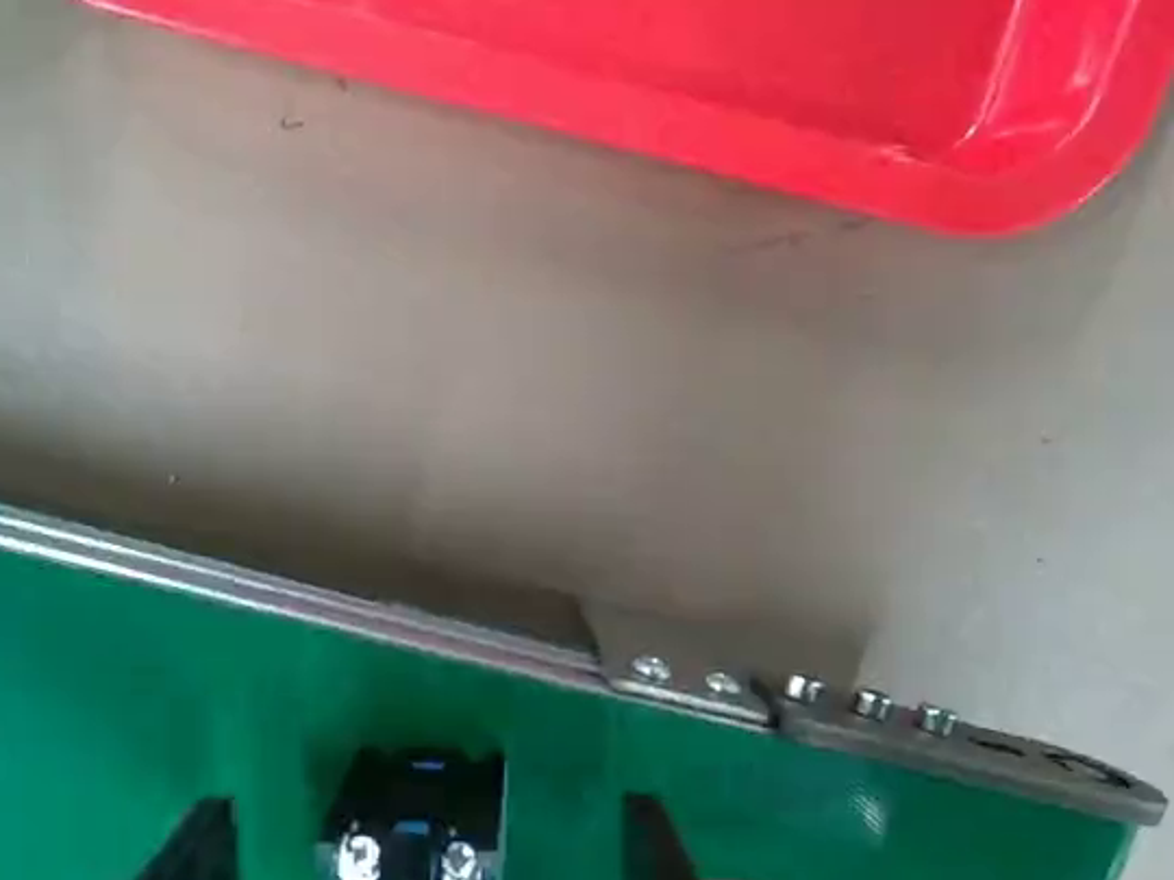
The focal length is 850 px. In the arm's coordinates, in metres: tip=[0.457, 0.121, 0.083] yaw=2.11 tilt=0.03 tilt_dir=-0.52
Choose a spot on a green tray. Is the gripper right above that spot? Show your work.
Green tray: pixel (16, 689)
Spot straight below the gripper: (434, 819)
Offset right in the picture ≈ -0.087 m
Offset up in the picture ≈ 0.020 m
Picture right, in the arm's axes = (cos(yaw), sin(yaw)) = (cos(2.11), sin(2.11)) = (-0.513, 0.858)
Picture up, in the arm's axes = (-sin(yaw), cos(yaw)) = (-0.858, -0.513)
Move = offset right × picture right + offset up × picture up = -0.087 × (-0.513, 0.858) + 0.020 × (-0.858, -0.513) = (0.027, -0.085) m
Goal = tip + move = (0.457, 0.121) + (0.027, -0.085) = (0.484, 0.036) m
Length of the move = √(0.027² + (-0.085)²) = 0.089 m
Lined up (within 0.02 m)? 0.089 ≥ 0.02, so no
